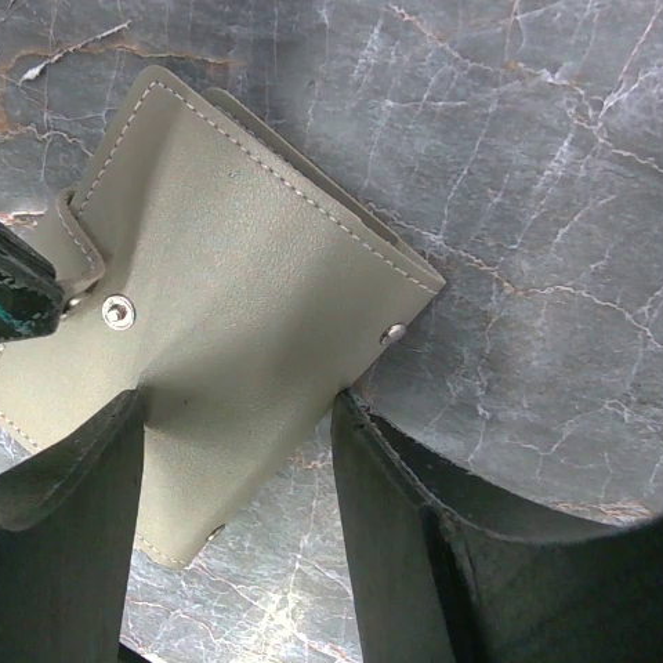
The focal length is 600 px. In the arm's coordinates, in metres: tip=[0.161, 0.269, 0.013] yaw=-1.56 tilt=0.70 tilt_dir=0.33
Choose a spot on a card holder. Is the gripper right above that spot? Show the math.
Card holder: at (249, 289)
Where the gripper would land: (237, 400)
Error right in the picture ≈ 0.004 m
Error up in the picture ≈ 0.029 m
Picture right, in the arm's axes = (cos(yaw), sin(yaw)) = (cos(-1.56), sin(-1.56)) = (0.011, -1.000)
Picture up, in the arm's axes = (-sin(yaw), cos(yaw)) = (1.000, 0.011)
Move = error right × picture right + error up × picture up = 0.004 × (0.011, -1.000) + 0.029 × (1.000, 0.011) = (0.029, -0.004) m
Target = tip + move = (0.161, 0.269) + (0.029, -0.004) = (0.190, 0.265) m
Distance to move = √(0.029² + (-0.004)²) = 0.029 m
Lined up (within 0.02 m)? 0.029 ≥ 0.02, so no
